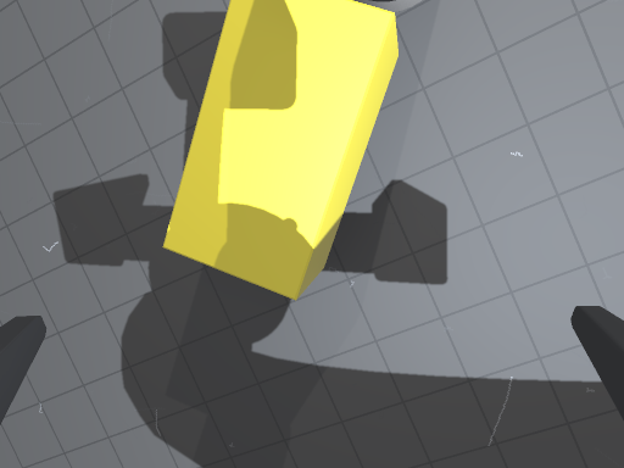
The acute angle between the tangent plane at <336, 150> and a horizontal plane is 1°.
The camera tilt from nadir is 14°.
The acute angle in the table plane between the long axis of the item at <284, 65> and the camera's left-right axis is 71°.
